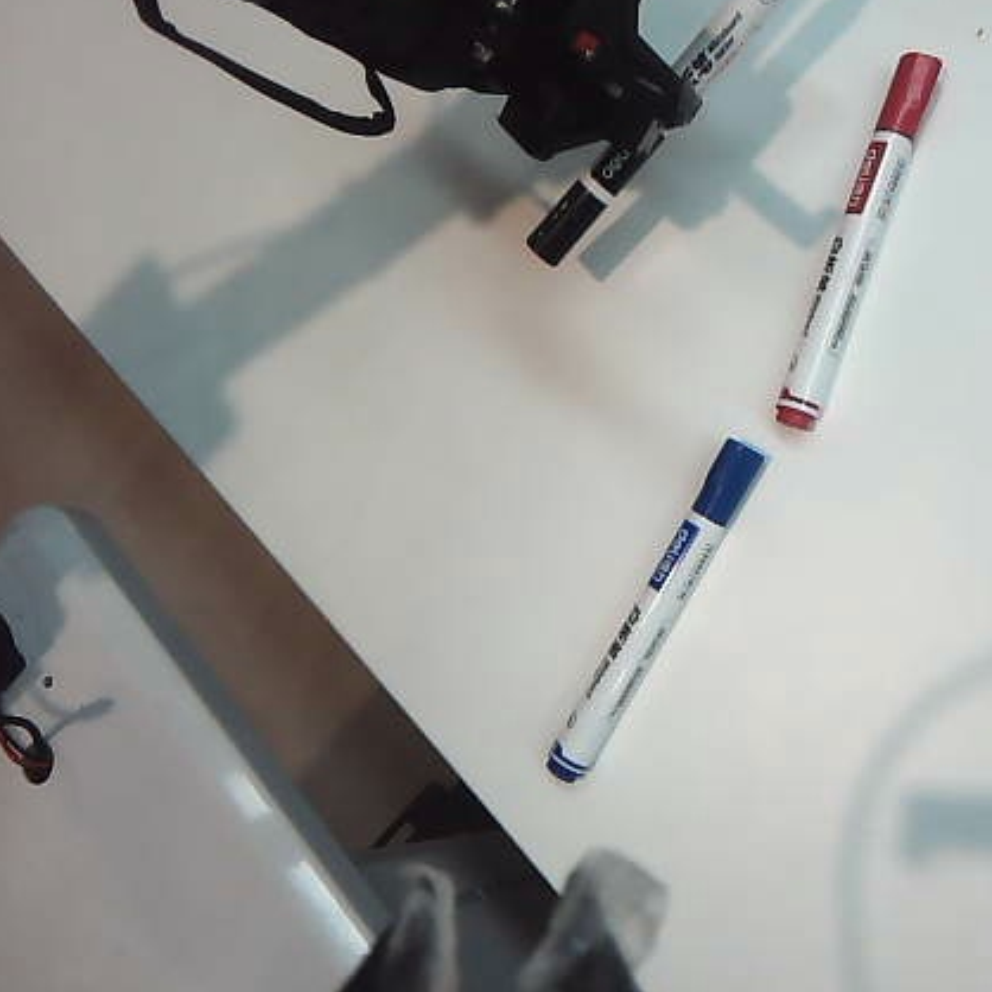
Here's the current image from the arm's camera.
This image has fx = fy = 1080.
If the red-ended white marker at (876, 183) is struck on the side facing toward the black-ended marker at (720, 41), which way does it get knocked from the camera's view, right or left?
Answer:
right
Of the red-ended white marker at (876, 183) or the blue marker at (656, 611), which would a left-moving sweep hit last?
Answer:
the blue marker
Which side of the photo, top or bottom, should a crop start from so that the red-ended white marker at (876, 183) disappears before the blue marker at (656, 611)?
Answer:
top
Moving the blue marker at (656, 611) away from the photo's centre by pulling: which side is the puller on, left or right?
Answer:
right
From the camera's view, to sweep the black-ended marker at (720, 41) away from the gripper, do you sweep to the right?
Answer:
yes
